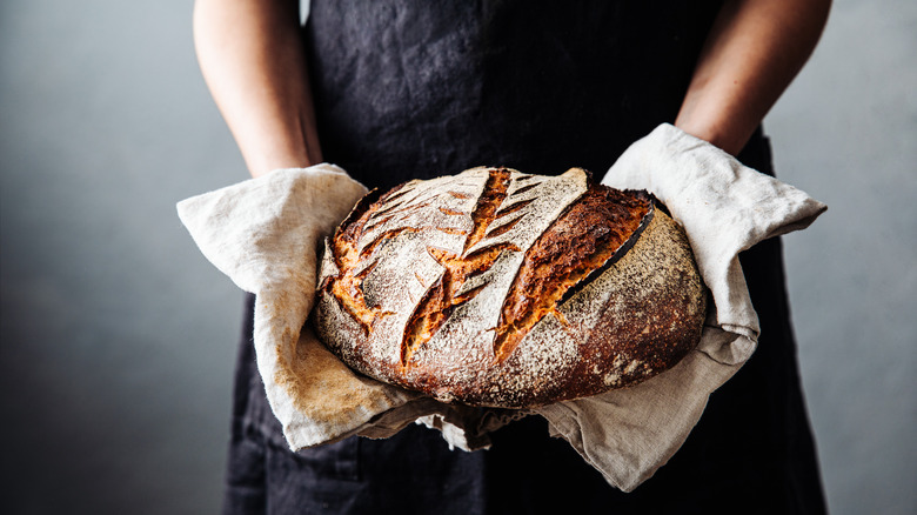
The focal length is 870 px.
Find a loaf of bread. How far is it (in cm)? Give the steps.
Position in the image: (509, 287)
Opposite edges: (319, 287), (703, 291)
Size in the image = √((703 − 319)² + (291 − 287)²) = 384 px
Actual size ≈ 27.0 cm
Distance = focal length × actual size / size in the image = 870 × 27.0 / 384 = 61.2 cm
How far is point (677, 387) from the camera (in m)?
0.649
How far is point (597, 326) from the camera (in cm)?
59.3
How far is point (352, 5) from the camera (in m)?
0.862
